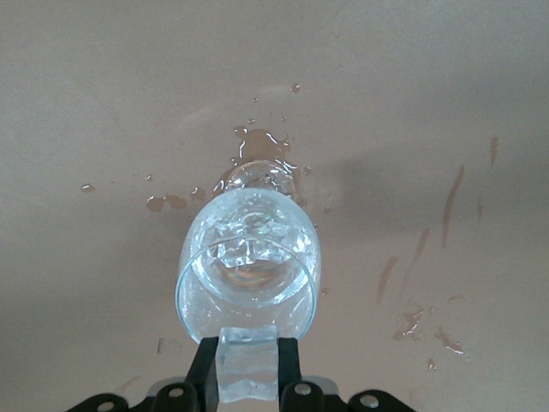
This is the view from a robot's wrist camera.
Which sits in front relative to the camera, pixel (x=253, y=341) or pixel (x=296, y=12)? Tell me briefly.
Looks like pixel (x=253, y=341).
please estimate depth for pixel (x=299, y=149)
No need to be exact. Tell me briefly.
Looks like 351 millimeters.
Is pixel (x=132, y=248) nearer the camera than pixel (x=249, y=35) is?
no
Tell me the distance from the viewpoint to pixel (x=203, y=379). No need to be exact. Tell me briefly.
Approximately 125 millimeters.
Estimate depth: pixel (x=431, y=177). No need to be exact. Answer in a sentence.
It's roughly 356 millimeters from the lens.
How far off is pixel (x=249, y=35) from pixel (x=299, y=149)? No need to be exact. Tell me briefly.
Around 104 millimeters, point to point.
